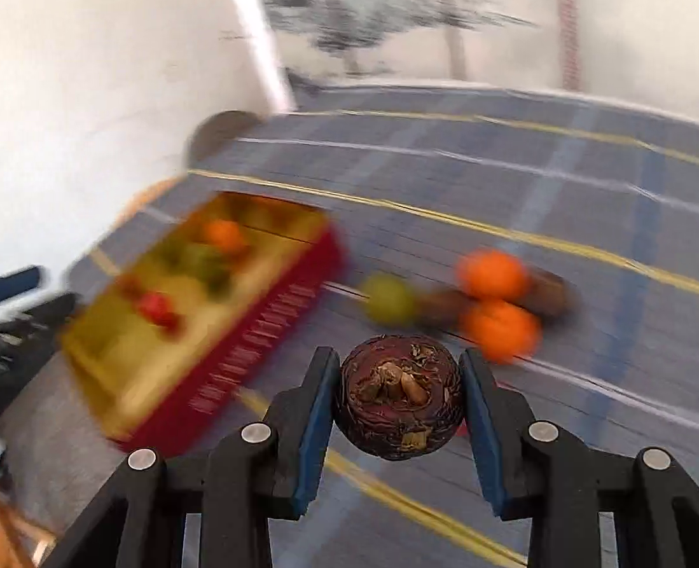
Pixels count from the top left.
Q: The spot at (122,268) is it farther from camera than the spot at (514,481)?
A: yes
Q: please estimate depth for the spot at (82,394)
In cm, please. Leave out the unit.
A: 22.8
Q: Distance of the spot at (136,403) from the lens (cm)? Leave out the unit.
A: 27.9
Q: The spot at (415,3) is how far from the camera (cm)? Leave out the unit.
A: 102.7
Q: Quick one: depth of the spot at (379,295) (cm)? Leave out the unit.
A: 24.8
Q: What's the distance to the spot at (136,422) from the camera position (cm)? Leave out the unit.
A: 19.9
